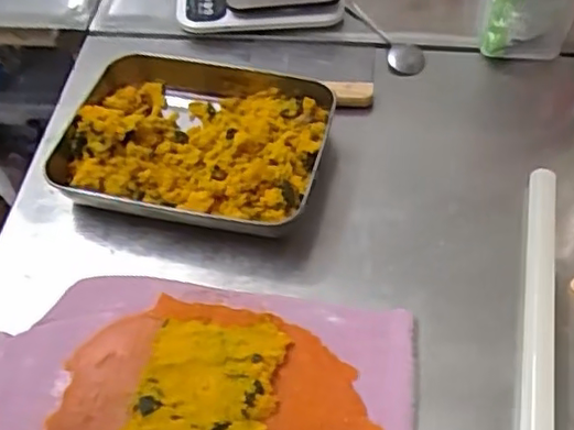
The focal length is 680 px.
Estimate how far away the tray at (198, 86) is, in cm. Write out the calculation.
Edges: (67, 125), (319, 165)
True span ≈ 26.1 cm
Apparent span = √((319 - 67)² + (165 - 125)²) = 255 px
Depth = focal length × true span / apparent span = 680 × 26.1 / 255 = 69.6 cm
